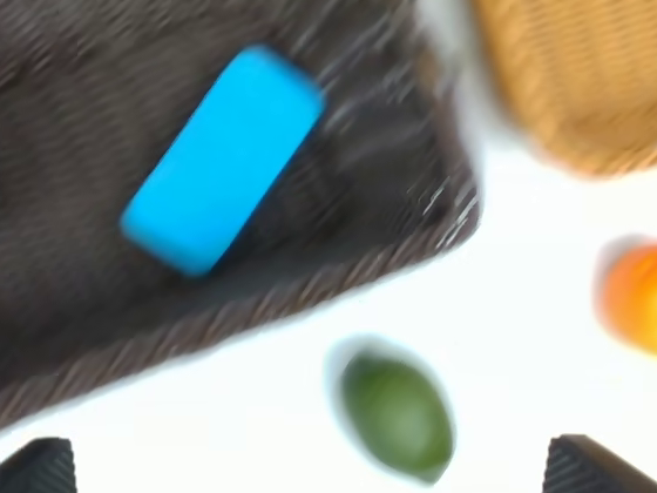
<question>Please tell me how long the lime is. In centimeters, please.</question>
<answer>7.3 cm</answer>
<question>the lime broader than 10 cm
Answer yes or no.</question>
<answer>no</answer>
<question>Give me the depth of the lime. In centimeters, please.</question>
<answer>34.8 cm</answer>
